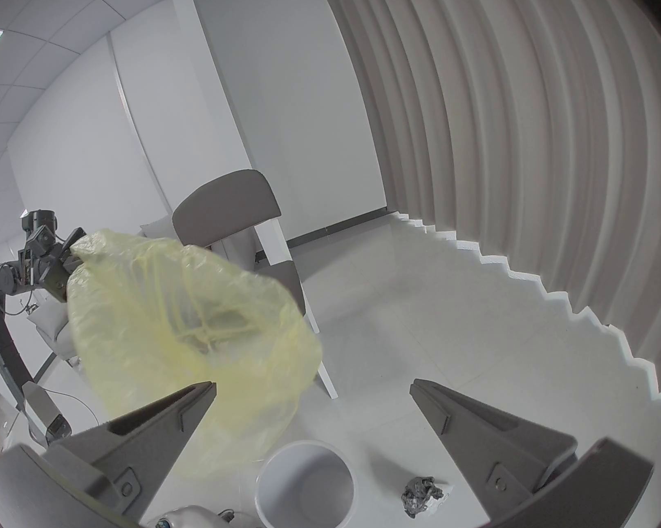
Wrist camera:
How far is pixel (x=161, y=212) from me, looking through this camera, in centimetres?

It's roughly 161.5 cm from the lens.

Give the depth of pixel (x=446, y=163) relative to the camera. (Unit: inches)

It's 49.7 in away.

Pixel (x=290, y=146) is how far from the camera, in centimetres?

174.1 cm from the camera.

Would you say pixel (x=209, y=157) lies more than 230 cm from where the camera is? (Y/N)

N

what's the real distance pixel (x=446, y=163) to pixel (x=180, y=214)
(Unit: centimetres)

Roughly 153.1 cm in a straight line.

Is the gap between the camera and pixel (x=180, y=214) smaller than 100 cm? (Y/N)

Y

